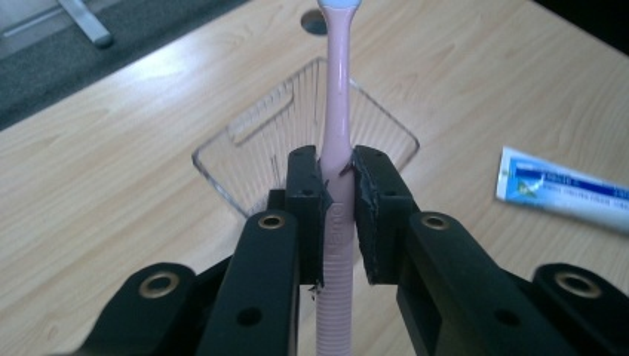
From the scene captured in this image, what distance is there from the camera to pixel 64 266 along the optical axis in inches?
10.29

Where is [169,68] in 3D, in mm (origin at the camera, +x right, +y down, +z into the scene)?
(-159, -120, 353)

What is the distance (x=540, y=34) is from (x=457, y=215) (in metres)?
0.284

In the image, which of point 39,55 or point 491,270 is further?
point 39,55

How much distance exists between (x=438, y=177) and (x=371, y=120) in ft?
0.405

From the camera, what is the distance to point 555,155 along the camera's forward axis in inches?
12.82

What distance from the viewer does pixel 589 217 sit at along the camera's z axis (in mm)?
282

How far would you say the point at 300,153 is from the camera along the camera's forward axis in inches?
4.23

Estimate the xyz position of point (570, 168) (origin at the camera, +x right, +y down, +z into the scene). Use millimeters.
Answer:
(256, -10, 320)

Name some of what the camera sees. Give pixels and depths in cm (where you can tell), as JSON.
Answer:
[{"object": "pink toothbrush", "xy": [337, 134], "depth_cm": 9.6}, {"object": "clear plastic cup", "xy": [263, 141]}]

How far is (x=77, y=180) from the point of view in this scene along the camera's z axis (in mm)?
293

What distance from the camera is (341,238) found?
102 millimetres

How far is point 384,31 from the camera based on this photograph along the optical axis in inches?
15.41

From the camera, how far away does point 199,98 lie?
1.107ft

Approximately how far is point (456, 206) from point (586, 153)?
0.161 m

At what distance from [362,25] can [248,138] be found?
264 millimetres

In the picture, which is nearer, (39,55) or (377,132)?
(377,132)

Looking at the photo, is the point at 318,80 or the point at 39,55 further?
the point at 39,55
